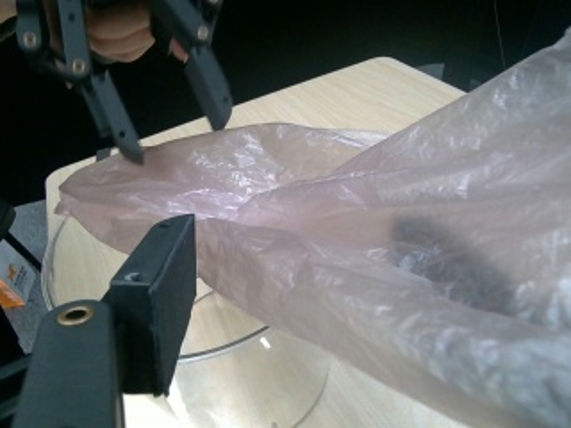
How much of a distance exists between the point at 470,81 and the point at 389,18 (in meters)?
0.505

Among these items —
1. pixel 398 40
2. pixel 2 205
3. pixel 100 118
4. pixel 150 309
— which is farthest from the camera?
pixel 398 40

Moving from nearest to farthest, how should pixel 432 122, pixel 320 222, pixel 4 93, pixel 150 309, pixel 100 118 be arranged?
pixel 150 309, pixel 100 118, pixel 320 222, pixel 432 122, pixel 4 93

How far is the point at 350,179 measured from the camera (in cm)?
20.8

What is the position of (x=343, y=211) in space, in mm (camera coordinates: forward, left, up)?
(197, -29, 1)

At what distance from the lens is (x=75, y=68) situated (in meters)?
0.167

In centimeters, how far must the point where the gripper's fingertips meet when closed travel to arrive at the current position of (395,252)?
8.1

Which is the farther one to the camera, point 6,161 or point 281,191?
point 6,161

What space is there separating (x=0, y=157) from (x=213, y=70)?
1325 millimetres

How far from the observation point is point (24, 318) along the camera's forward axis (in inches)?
46.98

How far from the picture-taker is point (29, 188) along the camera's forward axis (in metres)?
1.282

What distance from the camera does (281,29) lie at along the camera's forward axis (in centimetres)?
123.9

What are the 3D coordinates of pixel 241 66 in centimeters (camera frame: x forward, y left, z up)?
(125.5, 14.4, 48.0)

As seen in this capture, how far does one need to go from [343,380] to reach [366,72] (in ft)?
1.734

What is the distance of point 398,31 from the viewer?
4.718 ft

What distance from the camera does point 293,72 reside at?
4.420ft

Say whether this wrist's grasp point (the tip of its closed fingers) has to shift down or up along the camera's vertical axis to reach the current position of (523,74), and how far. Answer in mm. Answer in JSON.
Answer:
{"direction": "up", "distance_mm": 83}

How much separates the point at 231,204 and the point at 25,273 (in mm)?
1397

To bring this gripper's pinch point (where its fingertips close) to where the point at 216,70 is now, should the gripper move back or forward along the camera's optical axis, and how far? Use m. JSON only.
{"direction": "forward", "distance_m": 0.081}

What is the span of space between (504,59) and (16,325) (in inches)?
77.62

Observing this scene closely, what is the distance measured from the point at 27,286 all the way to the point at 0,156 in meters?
0.449

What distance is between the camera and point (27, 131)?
116.5 cm

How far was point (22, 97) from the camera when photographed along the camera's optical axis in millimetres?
1101

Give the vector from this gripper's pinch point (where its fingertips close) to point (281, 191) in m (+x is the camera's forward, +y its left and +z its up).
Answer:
(0.104, 0.003, 0.019)

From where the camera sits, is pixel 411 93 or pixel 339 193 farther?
pixel 411 93

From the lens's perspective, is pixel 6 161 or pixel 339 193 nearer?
pixel 339 193

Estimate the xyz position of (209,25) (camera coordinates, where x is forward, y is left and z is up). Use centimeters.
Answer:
(19.6, 3.9, 9.6)
